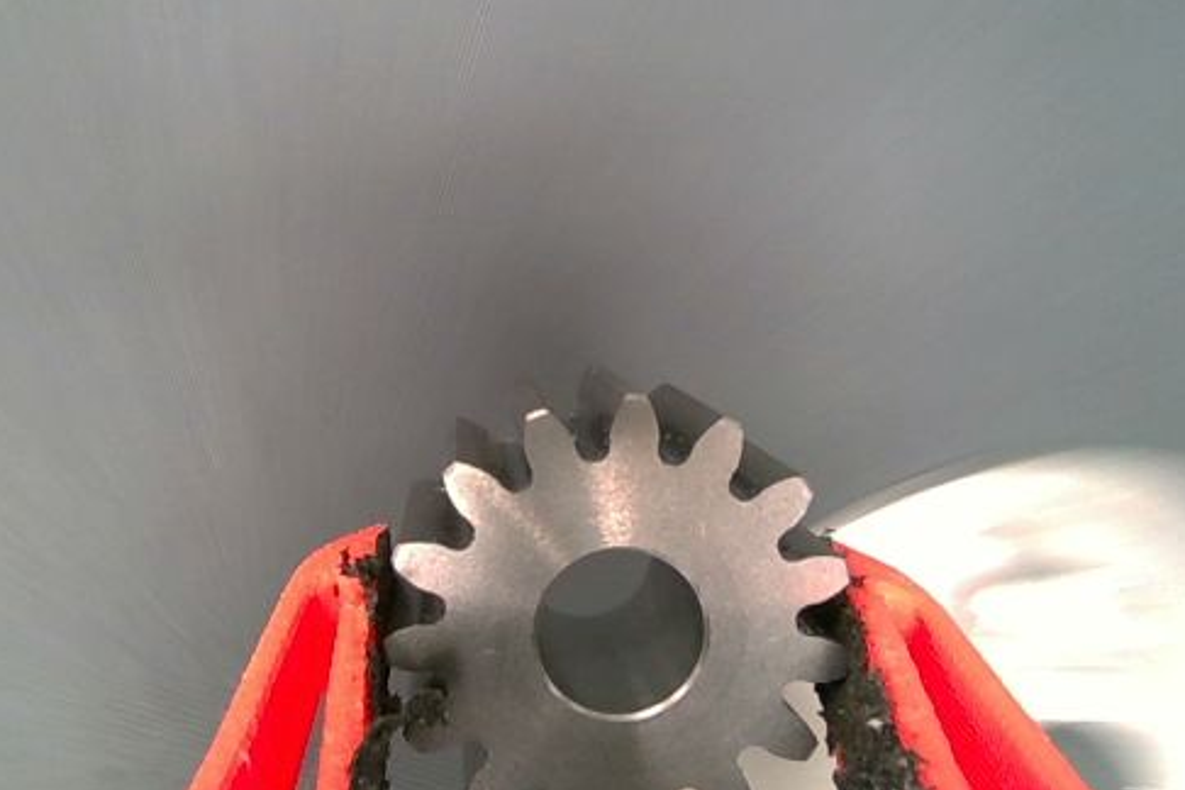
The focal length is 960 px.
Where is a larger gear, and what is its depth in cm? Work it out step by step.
Pixel: (654, 476)
Endpoints: (446, 693), (803, 530)
Apparent size = √((803 − 446)² + (693 − 530)²) = 392 px
Actual size ≈ 3.5 cm
Depth = focal length × actual size / apparent size = 960 × 3.5 / 392 = 8.6 cm
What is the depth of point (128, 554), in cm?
15.9
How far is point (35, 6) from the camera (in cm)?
15.5
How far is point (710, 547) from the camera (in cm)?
8.2
